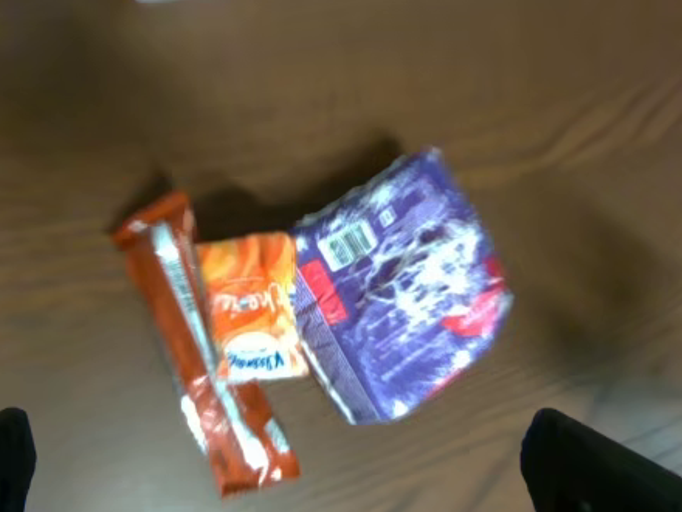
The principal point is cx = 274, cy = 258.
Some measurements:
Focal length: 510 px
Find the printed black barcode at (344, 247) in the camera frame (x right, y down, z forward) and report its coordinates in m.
(0.038, -0.006, 0.278)
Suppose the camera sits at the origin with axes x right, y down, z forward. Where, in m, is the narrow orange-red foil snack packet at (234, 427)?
(-0.022, 0.092, 0.274)
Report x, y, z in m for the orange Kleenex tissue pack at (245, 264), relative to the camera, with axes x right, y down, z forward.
(-0.015, 0.003, 0.255)
